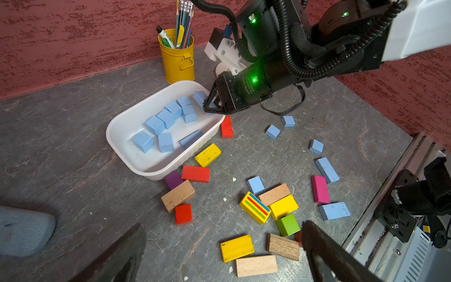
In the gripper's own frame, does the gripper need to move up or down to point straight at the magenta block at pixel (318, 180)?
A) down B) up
A) down
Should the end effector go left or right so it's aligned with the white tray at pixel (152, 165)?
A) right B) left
B) left
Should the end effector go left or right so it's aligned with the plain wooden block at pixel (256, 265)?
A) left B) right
B) right
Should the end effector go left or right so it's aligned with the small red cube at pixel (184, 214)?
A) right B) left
B) left
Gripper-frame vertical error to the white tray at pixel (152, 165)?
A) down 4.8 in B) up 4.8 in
A) down 4.8 in
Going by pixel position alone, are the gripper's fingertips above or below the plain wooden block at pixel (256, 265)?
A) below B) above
B) above
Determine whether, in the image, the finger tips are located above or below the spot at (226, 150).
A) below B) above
A) below
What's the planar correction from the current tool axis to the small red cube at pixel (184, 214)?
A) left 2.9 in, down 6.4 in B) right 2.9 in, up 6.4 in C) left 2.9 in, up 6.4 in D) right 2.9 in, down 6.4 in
A) left 2.9 in, down 6.4 in
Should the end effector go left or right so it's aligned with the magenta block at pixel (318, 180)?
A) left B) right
B) right
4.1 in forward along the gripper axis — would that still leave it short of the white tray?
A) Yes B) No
A) Yes
